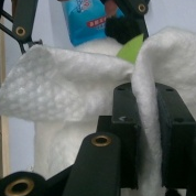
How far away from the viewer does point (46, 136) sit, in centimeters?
Estimated at 12.5 centimeters.
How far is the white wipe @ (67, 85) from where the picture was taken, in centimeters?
The camera is 11.5 centimeters from the white wipe @ (67, 85).
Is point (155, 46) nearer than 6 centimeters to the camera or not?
no
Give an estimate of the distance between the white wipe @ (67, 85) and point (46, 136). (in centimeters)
Just about 3.0 centimeters.
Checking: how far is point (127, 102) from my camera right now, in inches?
The camera is 3.4 inches from point (127, 102).
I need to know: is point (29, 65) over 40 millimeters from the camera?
yes
